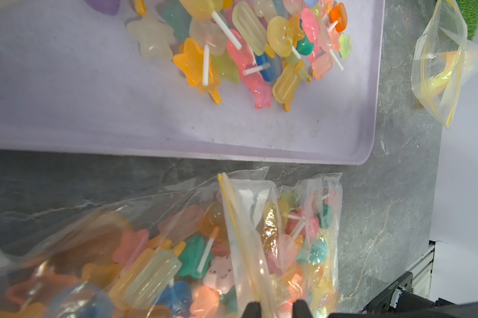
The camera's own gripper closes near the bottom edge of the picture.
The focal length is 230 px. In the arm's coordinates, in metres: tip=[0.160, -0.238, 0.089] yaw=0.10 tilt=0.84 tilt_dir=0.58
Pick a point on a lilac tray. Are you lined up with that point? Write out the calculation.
Lilac tray: pixel (53, 84)
Spot straight below the gripper: (212, 273)
Offset right in the picture ≈ -0.058 m
Offset up in the picture ≈ 0.090 m
Picture right, in the arm's axes = (cos(yaw), sin(yaw)) = (cos(0.10), sin(0.10)) = (0.995, 0.100)
Picture up, in the arm's axes = (-sin(yaw), cos(yaw)) = (-0.100, 0.995)
Move = offset right · picture right + offset up · picture up = -0.058 · (0.995, 0.100) + 0.090 · (-0.100, 0.995) = (-0.067, 0.084) m
Goal = tip + move = (0.160, -0.238) + (-0.067, 0.084) = (0.093, -0.154) m
Distance to move = √((-0.067)² + 0.084²) = 0.107 m
Lined up (within 0.02 m)? 0.107 ≥ 0.02, so no
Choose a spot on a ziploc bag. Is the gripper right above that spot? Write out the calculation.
Ziploc bag: pixel (448, 58)
Spot straight below the gripper: (212, 273)
Offset right in the picture ≈ 0.370 m
Offset up in the picture ≈ 0.198 m
Picture right, in the arm's axes = (cos(yaw), sin(yaw)) = (cos(0.10), sin(0.10)) = (0.995, 0.100)
Picture up, in the arm's axes = (-sin(yaw), cos(yaw)) = (-0.100, 0.995)
Move = offset right · picture right + offset up · picture up = 0.370 · (0.995, 0.100) + 0.198 · (-0.100, 0.995) = (0.348, 0.234) m
Goal = tip + move = (0.160, -0.238) + (0.348, 0.234) = (0.508, -0.004) m
Distance to move = √(0.348² + 0.234²) = 0.419 m
Lined up (within 0.02 m)? 0.419 ≥ 0.02, so no
